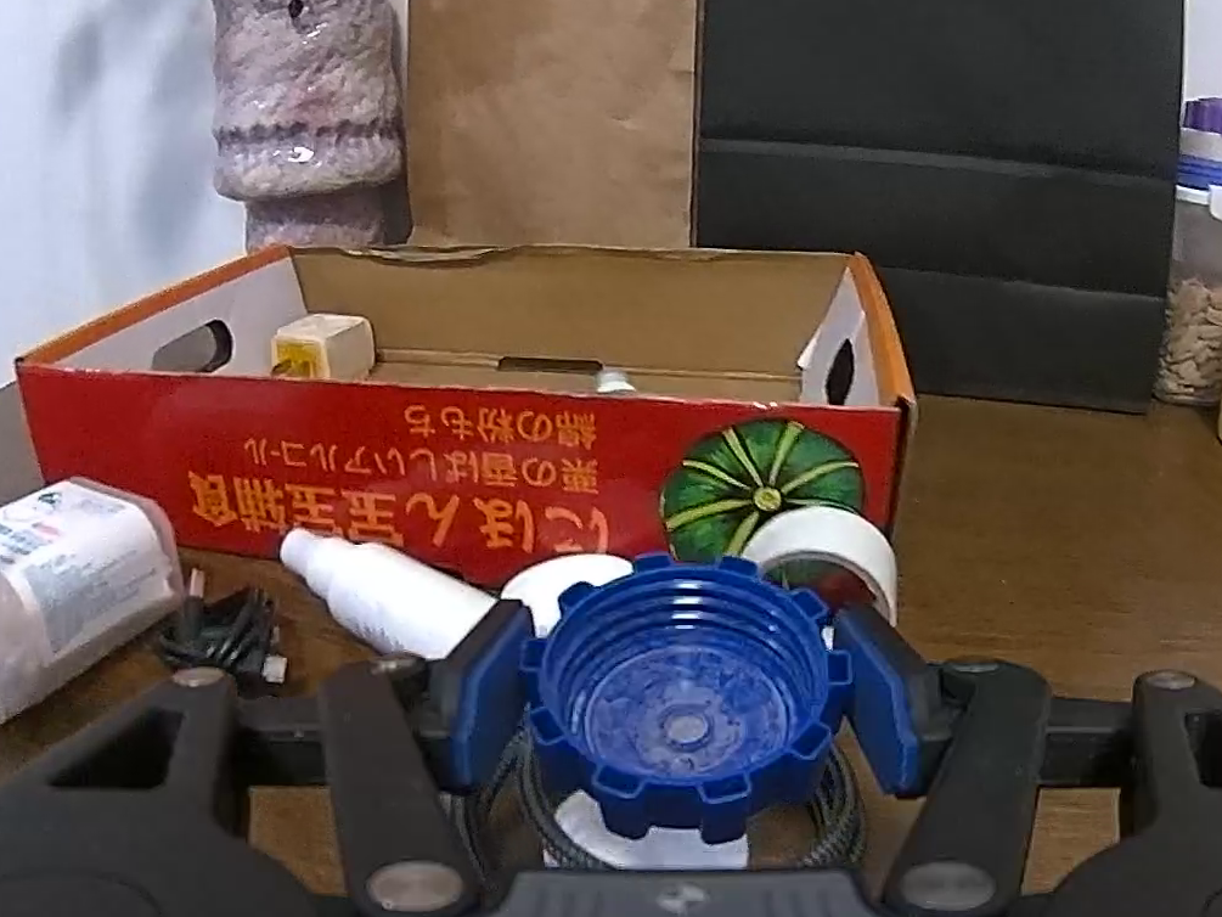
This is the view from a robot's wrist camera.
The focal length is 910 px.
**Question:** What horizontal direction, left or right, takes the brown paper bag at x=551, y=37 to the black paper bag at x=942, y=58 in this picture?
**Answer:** right

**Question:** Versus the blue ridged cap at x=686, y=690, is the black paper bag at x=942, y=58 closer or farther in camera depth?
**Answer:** farther

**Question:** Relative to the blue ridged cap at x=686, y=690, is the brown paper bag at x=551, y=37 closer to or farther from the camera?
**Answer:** farther

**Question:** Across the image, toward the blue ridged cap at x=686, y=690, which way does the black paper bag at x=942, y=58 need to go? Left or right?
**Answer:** left

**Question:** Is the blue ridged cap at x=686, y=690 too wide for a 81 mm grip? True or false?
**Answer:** false

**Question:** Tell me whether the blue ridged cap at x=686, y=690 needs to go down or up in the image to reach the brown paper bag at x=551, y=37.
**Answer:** up

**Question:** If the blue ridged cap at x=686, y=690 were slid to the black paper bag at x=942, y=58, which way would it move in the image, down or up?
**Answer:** up

